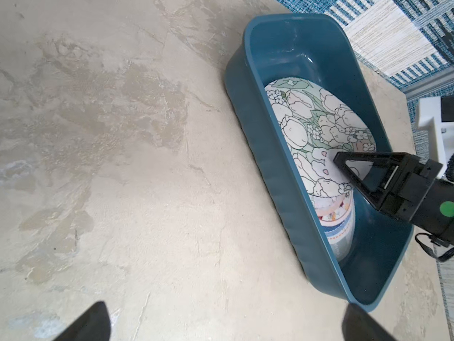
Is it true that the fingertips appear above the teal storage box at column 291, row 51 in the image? No.
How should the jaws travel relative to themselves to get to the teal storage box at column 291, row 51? Right 9.3 cm; up 7.9 cm; forward 37.2 cm.
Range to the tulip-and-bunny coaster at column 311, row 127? 34.6 cm.
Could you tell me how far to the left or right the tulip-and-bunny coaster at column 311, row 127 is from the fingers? Right 10.9 cm.
